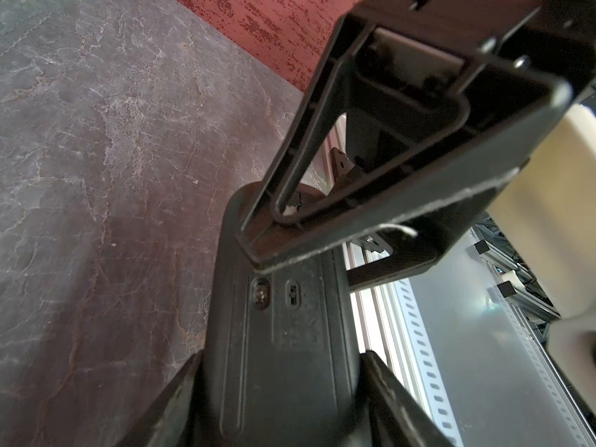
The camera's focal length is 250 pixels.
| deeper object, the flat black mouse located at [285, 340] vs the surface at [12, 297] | The surface at [12, 297]. |
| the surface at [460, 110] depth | 65 millimetres. |
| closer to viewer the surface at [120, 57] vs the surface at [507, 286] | The surface at [120, 57]. |
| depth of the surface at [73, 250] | 153 millimetres. |
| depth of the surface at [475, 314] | 465 millimetres. |
